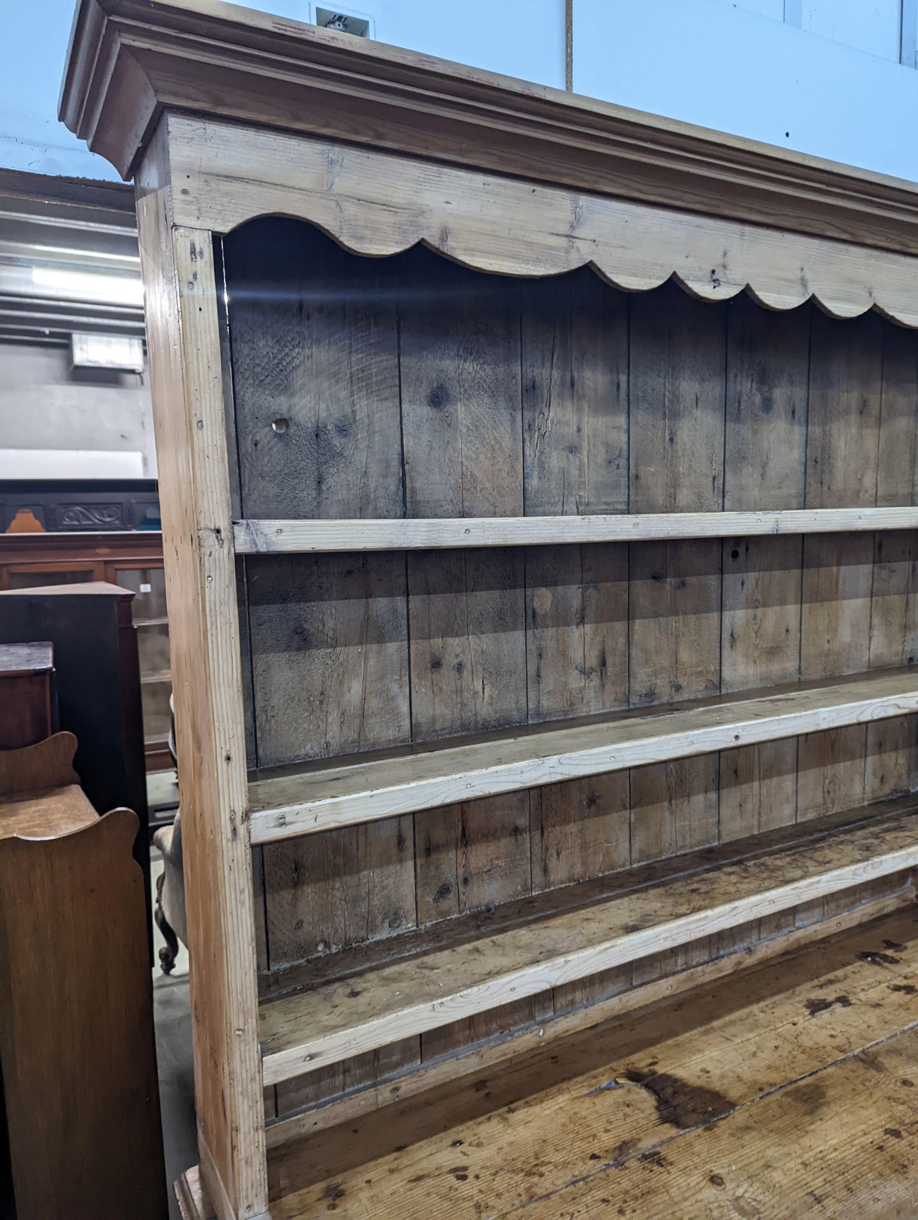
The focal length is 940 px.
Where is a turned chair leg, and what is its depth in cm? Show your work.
Position in the image: (165, 931)
Endpoints: (160, 874), (169, 974)
Span in the image = √((169 − 160)² + (974 − 874)²) = 100 px
Actual span ≈ 30.0 cm
Distance from the camera = focal length × actual span / span in the image = 940 × 30.0 / 100 = 282.0 cm
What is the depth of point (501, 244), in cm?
160.8
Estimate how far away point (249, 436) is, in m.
1.753
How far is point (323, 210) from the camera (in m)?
1.481
